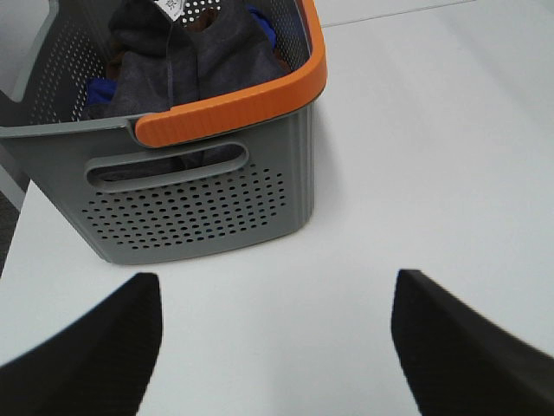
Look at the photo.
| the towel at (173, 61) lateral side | Left. |
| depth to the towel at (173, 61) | 19.5 inches. |
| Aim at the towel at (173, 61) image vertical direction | Up. |
